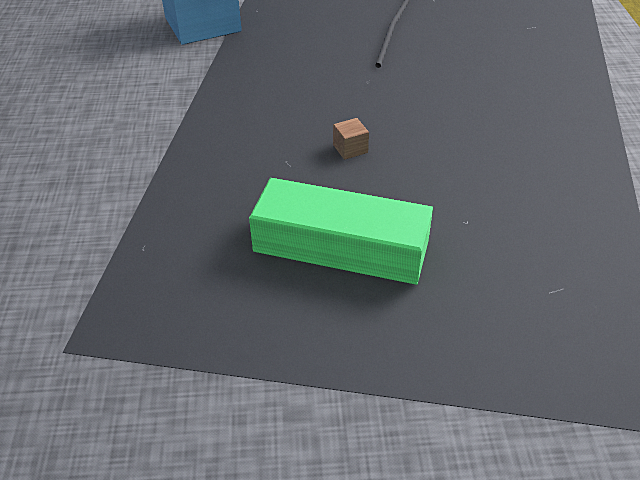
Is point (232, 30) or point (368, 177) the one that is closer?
point (368, 177)

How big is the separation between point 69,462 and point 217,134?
0.288m

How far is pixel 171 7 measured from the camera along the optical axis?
65.6cm

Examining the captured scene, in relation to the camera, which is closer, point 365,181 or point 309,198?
point 309,198

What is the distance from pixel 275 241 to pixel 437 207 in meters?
0.124

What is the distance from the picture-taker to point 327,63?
642 millimetres

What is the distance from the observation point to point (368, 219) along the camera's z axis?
446 millimetres

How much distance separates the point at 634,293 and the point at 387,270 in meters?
0.157

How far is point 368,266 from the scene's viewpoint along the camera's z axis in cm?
45.0

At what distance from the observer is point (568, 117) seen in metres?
0.578

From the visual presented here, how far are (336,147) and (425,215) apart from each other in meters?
0.129

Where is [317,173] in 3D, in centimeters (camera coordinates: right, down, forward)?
(-0.2, -5.0, 53.1)

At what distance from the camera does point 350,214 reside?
449 mm

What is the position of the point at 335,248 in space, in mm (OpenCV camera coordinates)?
(10, 5, 447)

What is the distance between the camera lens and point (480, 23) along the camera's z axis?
0.691 metres

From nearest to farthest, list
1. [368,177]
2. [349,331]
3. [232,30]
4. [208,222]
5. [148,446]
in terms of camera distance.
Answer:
[148,446], [349,331], [208,222], [368,177], [232,30]

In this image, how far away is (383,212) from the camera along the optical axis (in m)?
0.450
